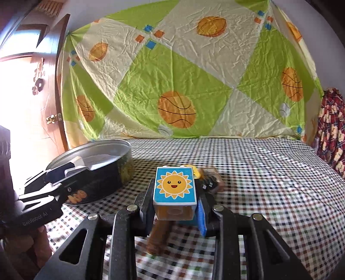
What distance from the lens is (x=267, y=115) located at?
0.443m

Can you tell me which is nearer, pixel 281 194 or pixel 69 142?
pixel 281 194

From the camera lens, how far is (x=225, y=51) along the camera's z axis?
1.288 ft

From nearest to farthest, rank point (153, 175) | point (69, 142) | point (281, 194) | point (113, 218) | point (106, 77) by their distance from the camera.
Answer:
point (113, 218) → point (281, 194) → point (153, 175) → point (106, 77) → point (69, 142)

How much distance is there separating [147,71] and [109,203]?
50.0 cm

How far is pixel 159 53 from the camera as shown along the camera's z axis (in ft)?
1.456

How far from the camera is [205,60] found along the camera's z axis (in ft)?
1.392

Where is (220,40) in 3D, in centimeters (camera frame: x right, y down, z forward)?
(18.7, -43.6, 37.8)

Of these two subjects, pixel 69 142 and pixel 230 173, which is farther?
pixel 69 142

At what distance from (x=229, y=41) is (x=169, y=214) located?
23.82 inches

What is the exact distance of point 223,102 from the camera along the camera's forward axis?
18.64 inches

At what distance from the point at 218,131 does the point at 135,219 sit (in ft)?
1.696

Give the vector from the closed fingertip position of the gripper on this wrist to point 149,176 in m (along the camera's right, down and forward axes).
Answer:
(-0.060, 0.031, 0.180)

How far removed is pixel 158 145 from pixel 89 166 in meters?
0.277

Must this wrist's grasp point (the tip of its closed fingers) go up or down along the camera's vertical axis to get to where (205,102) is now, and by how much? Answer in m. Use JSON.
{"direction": "up", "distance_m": 0.217}

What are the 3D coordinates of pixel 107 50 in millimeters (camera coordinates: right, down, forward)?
(-329, -485, 464)

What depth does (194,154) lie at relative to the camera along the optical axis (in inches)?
16.45

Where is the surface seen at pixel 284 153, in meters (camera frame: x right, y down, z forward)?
(0.378, 0.018, 0.338)

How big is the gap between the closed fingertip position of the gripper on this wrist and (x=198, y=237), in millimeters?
91

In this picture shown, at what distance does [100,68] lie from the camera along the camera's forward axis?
0.502 meters

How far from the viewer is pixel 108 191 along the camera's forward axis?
23.8 cm

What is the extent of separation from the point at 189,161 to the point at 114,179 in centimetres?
21.2

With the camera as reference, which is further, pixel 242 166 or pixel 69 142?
pixel 69 142

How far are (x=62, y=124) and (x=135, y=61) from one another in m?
0.662

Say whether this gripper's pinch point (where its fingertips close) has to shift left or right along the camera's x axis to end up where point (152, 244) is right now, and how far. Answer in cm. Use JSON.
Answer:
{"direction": "left", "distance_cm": 2.6}

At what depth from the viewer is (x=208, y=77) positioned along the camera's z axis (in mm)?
449

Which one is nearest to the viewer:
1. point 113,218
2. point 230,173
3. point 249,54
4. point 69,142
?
point 113,218
